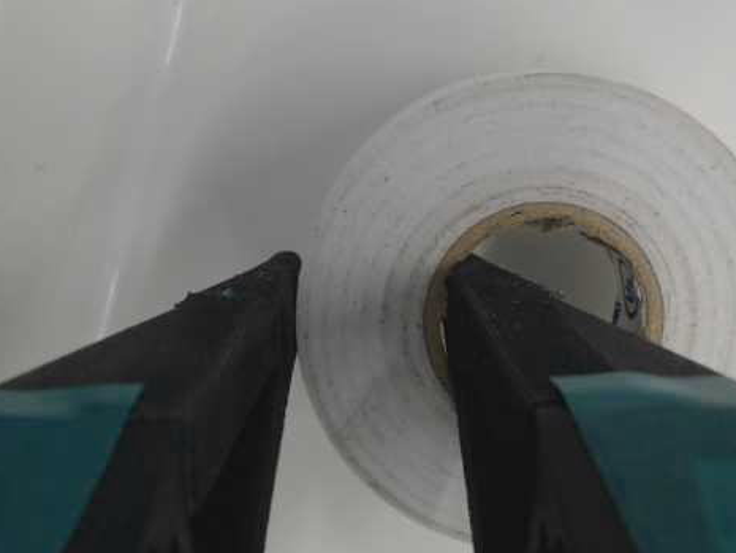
### How far is pixel (x=705, y=450) located from pixel (x=124, y=40)?
a) 6.5 cm
b) 12.5 cm
c) 1.8 cm
d) 3.4 cm
b

### I'd like the distance from the camera to pixel (x=18, y=197).
a) 8.2 cm
b) 4.1 cm
c) 16.1 cm
c

### the camera and pixel (x=504, y=34) less than 8 cm apart?
a) Yes
b) No
b

### Does the gap between the lens and pixel (x=292, y=301) exceed 20 cm?
a) No
b) Yes
a

### Estimate the camera's range to pixel (x=705, y=450).
a) 8.0 cm
b) 17.5 cm
a

